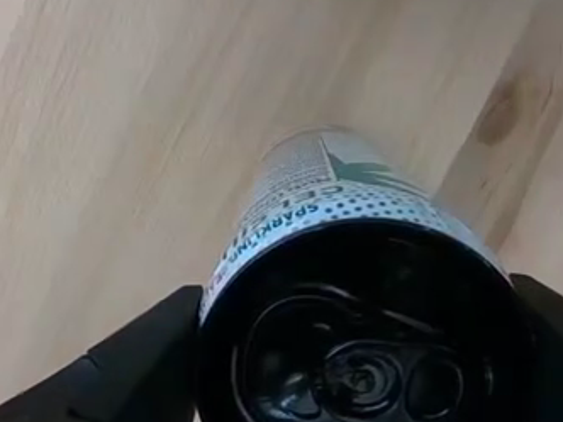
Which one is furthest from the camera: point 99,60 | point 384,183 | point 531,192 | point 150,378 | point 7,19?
point 531,192

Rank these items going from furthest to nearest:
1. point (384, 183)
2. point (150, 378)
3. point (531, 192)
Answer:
point (531, 192), point (384, 183), point (150, 378)

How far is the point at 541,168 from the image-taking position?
0.297 m

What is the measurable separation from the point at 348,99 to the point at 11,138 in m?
0.147

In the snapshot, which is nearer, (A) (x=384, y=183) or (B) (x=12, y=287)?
(A) (x=384, y=183)

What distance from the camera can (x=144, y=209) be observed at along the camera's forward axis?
0.243 metres

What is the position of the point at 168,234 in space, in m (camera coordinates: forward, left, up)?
(0.246, 0.051, -0.011)

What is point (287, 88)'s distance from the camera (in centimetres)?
23.8

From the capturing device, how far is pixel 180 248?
0.247m

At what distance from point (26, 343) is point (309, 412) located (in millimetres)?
201

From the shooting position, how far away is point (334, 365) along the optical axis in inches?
3.64

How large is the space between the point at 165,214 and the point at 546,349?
7.45 inches

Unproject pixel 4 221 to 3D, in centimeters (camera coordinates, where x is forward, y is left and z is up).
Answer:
(24.0, 12.3, -0.4)

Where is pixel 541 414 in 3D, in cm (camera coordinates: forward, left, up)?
(7.7, -3.6, -2.8)

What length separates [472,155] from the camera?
29.3cm

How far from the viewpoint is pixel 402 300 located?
9.2cm

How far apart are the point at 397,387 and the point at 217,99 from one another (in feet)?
0.561

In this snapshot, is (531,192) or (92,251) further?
(531,192)

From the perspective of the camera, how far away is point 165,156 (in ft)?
0.786

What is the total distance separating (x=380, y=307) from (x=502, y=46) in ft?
0.623

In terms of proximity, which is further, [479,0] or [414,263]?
[479,0]

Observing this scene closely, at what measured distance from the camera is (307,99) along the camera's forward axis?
0.786 feet

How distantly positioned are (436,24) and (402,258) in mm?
177
